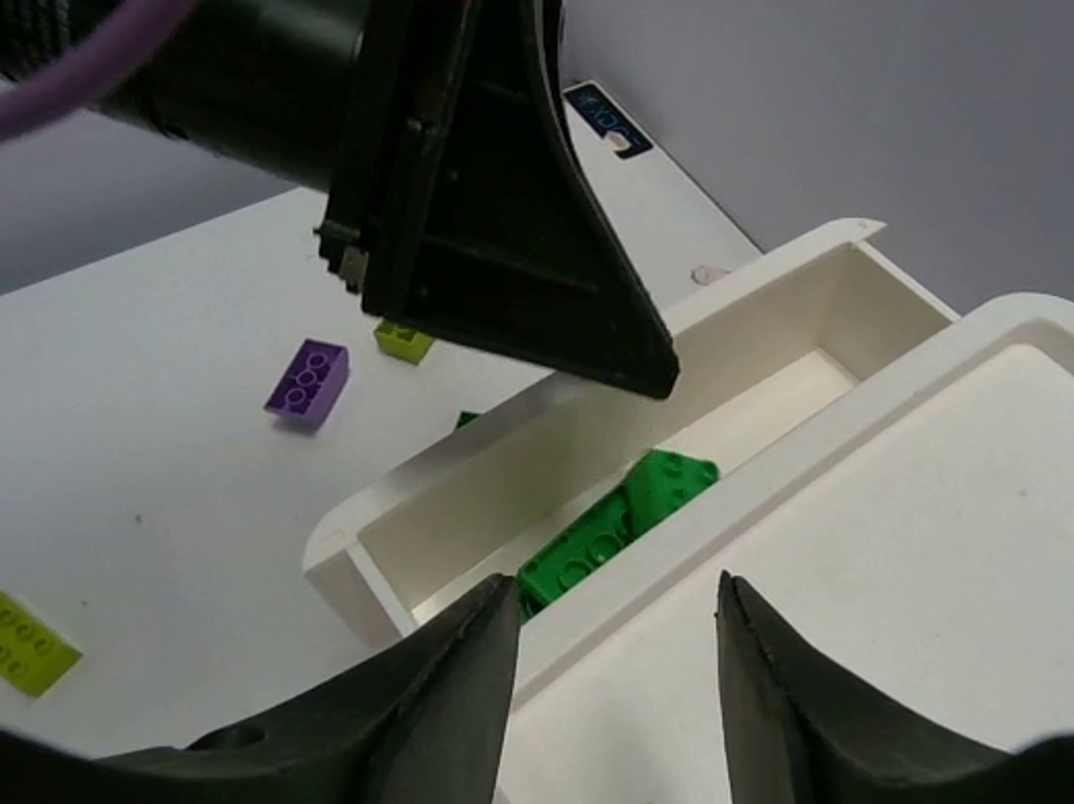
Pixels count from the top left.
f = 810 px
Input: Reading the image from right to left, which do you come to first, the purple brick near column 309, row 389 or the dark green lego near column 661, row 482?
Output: The dark green lego.
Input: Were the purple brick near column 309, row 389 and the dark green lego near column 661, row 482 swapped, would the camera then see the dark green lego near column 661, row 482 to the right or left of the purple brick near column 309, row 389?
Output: Left.
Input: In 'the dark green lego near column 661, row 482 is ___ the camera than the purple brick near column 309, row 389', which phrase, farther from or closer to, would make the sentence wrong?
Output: Farther from.
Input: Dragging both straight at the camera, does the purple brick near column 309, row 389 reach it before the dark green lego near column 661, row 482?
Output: No.
